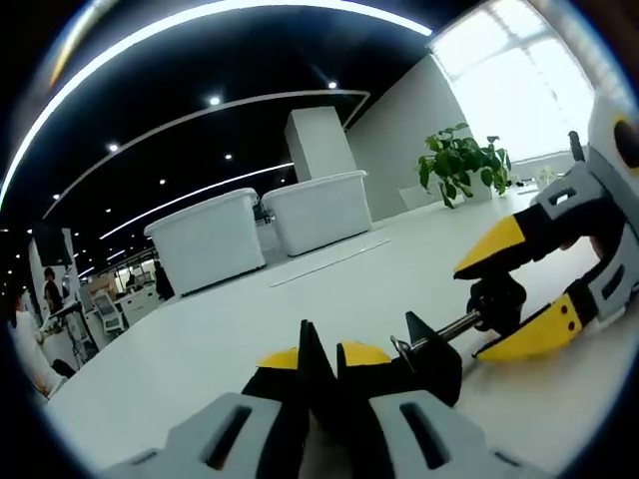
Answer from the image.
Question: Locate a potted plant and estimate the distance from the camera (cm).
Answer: (462, 164), 59.7 centimeters

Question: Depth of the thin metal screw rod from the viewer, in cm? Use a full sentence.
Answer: Seen from the camera, the thin metal screw rod lies at a depth of 8.1 centimeters.

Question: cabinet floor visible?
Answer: no

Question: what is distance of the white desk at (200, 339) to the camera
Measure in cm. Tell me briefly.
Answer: The white desk at (200, 339) sits 22.0 centimeters from the camera.

